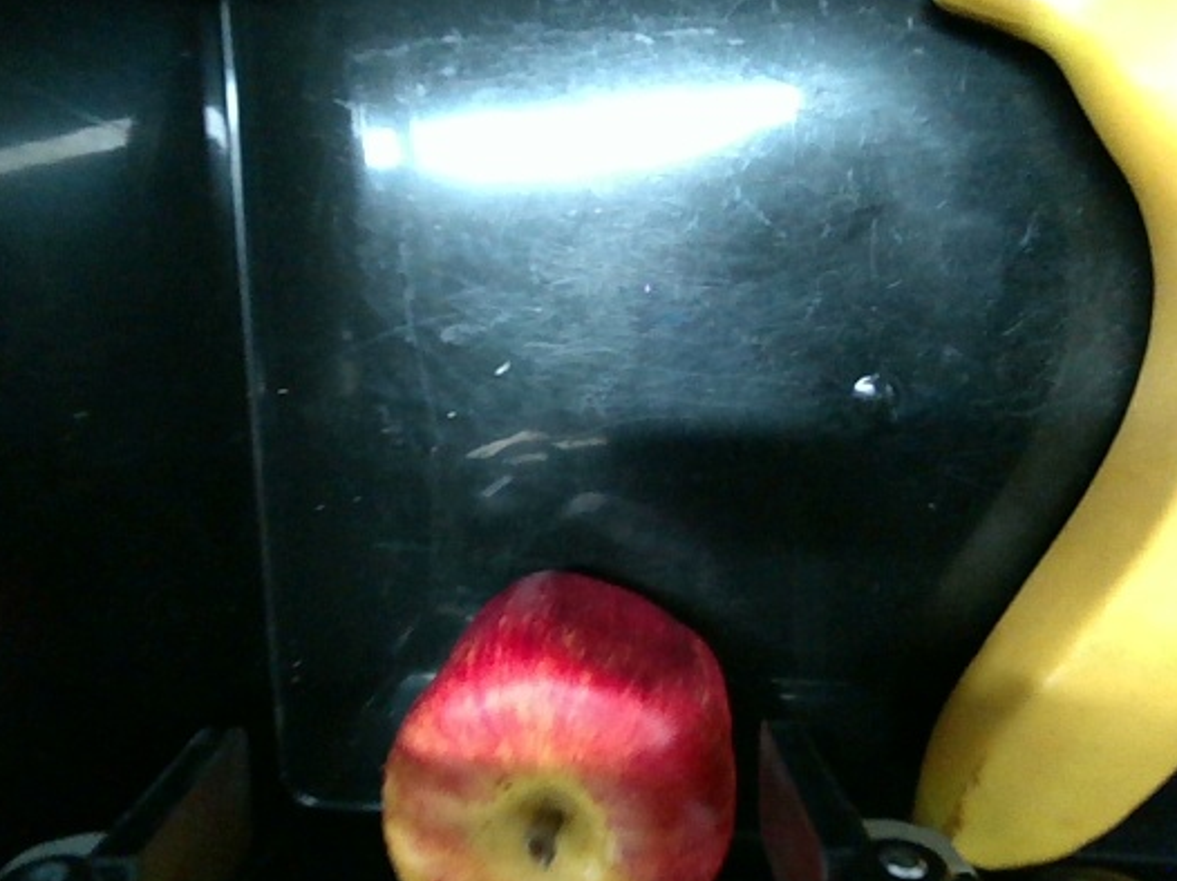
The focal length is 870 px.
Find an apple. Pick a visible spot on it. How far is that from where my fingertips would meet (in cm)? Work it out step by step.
Where the fingertips would meet: pixel (509, 744), depth ≈ 16.4 cm
Apple: pixel (560, 761), depth ≈ 14.9 cm
Forward = object depth - fingertip depth = 14.9 - 16.4 = -1.5 cm
Right of the fingertips ≈ 1.0 cm
Down from the fingertips ≈ -0.3 cm
Straight-line distance = sqrt(forward^2 + right^2 + down^2) = sqrt((-1.5)^2 + 1.0^2 + (-0.3)^2) = 1.8 cm
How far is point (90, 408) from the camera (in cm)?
16.1
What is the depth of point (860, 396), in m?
0.192
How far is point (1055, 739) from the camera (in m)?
0.167
